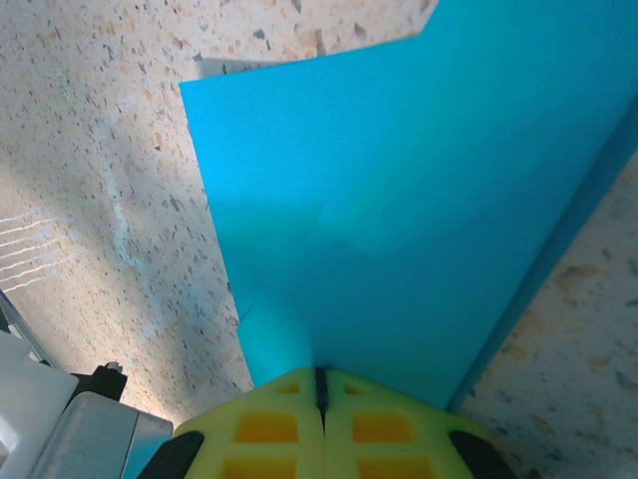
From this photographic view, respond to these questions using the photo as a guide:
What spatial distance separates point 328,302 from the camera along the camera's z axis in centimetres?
8.1

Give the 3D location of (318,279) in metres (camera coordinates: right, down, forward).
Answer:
(0.000, 0.007, 0.081)

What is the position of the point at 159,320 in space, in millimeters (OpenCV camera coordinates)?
(-64, 31, 156)

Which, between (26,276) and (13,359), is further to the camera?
(26,276)

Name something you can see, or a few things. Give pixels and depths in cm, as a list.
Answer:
- folded teal paper (418,200): 6.0 cm

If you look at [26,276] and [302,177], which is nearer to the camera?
[302,177]

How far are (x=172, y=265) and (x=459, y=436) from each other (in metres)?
0.101

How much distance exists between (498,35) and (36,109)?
191 millimetres

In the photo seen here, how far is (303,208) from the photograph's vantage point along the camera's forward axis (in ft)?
0.251

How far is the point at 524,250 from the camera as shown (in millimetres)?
52

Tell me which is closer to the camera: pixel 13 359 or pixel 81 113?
pixel 13 359

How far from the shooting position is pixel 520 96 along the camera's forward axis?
1.83 inches

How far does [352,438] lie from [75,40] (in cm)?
13.7

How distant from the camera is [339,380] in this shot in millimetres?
82

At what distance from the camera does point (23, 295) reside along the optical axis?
1.308 ft

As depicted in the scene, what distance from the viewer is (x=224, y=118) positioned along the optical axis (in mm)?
83

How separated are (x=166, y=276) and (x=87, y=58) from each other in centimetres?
7.3

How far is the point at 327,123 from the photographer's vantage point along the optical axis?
0.215 feet
